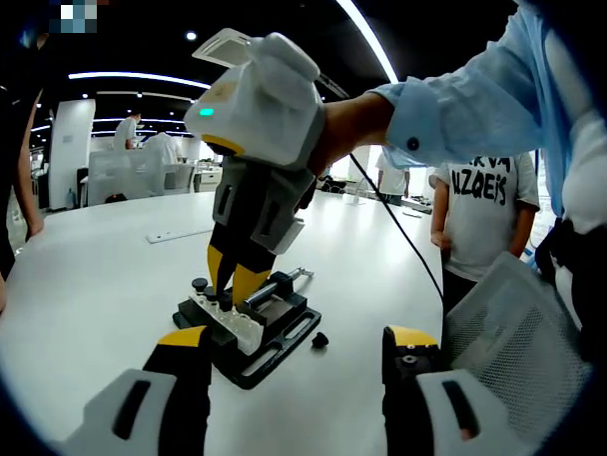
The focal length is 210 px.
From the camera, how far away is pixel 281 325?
230 mm

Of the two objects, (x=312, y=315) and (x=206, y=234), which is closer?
(x=312, y=315)

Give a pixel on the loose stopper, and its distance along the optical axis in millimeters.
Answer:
(317,339), 220 millimeters

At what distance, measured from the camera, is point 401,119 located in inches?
6.00

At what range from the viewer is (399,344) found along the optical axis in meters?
0.082

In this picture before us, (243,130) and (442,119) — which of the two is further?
(442,119)

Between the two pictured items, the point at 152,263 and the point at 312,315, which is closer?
the point at 312,315

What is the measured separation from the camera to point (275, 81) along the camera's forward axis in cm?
8.4

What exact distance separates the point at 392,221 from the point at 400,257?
0.525 metres

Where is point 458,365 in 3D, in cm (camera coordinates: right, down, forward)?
(20.0, 17.4, 16.9)

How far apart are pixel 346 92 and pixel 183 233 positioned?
16.164 feet

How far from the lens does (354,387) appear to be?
0.165 m

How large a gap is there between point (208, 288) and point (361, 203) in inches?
54.06

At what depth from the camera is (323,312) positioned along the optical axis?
288mm

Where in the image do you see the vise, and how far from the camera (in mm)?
(252, 331), 175 mm

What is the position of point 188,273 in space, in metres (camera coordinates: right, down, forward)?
(-0.202, 0.078, 0.323)

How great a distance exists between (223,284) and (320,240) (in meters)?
0.428

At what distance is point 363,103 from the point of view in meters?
0.159

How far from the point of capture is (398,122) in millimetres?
155
